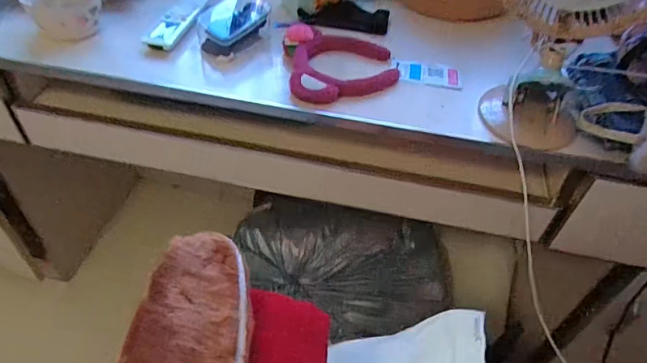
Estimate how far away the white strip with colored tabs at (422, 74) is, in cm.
69.7
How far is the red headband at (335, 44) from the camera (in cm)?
68.2
